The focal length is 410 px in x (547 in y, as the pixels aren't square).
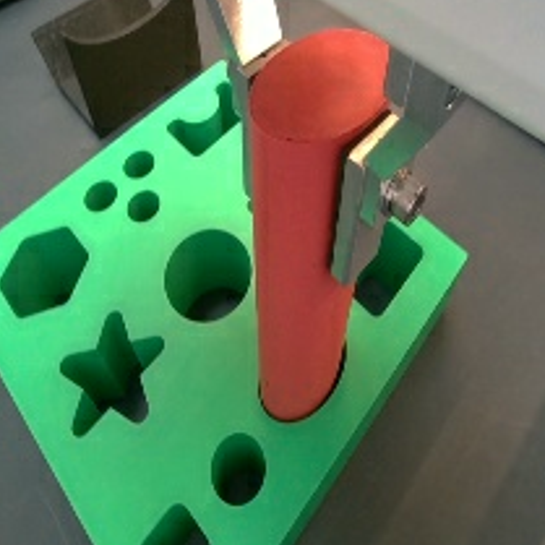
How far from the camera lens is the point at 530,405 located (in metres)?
0.252

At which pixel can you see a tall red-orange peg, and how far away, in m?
(303, 222), 0.127 m

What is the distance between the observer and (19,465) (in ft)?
0.805

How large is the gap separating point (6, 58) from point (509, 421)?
528 mm

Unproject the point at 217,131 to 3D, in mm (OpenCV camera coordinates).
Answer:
(-42, -82, 322)

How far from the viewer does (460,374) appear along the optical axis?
26.3 cm

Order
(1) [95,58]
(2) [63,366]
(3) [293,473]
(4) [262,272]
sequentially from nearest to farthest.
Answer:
(4) [262,272], (3) [293,473], (2) [63,366], (1) [95,58]

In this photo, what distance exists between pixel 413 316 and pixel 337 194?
125 mm

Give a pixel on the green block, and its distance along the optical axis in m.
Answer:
(113, 288), 0.242 m

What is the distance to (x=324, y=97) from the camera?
0.120 metres

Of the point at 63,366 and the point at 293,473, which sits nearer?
the point at 293,473

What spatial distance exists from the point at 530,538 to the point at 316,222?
0.656ft

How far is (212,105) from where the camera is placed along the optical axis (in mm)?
315

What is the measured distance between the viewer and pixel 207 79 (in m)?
0.330

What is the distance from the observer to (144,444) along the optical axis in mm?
199

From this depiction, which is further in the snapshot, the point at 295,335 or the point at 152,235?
the point at 152,235

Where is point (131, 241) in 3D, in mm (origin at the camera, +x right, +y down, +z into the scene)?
(-88, -14, 257)

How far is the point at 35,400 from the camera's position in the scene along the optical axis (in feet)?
0.691
